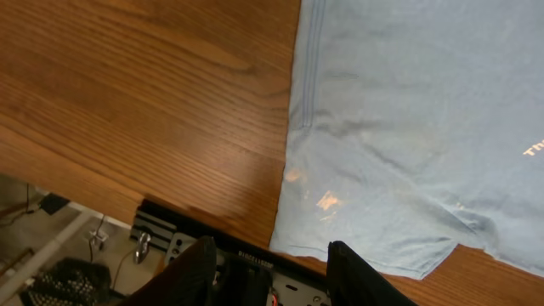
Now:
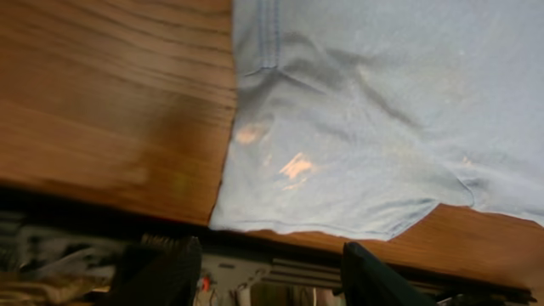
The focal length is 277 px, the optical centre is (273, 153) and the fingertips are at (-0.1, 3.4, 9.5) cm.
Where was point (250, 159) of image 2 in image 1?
[295, 194]
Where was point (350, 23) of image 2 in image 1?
[354, 105]
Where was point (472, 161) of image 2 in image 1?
[465, 206]
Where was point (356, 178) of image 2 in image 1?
[374, 213]
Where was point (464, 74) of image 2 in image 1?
[437, 137]
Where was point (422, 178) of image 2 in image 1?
[430, 218]
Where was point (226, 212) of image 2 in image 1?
[280, 237]
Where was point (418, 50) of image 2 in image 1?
[399, 121]
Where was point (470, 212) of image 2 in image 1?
[489, 260]
